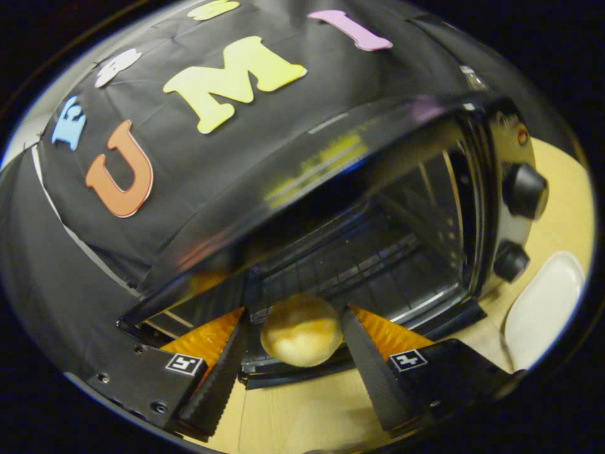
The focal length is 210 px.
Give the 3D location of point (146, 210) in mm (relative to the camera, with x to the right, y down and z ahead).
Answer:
(-487, -63, 490)

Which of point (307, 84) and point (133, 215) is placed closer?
point (307, 84)

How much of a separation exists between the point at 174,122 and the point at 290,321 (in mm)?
602

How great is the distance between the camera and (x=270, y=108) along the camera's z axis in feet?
1.39

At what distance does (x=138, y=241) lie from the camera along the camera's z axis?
1.709 ft

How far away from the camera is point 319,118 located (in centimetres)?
43.7

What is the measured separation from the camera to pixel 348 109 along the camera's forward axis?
425 millimetres

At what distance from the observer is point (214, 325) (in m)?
0.11

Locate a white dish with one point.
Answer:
(542, 309)

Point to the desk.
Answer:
[563,188]

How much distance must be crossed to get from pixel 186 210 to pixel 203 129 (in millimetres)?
264

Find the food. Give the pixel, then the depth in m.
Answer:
(301,329), 0.127 m

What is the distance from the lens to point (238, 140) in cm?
44.8

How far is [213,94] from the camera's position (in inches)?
15.45

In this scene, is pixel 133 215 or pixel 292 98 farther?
pixel 133 215

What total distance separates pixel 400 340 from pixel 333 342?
0.06m

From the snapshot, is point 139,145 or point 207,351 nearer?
point 207,351

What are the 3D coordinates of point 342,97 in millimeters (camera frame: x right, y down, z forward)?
(109, -379, 410)

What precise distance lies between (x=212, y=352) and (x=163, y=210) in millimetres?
575

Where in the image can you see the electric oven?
(365, 208)

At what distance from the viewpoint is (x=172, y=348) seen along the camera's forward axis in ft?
0.24
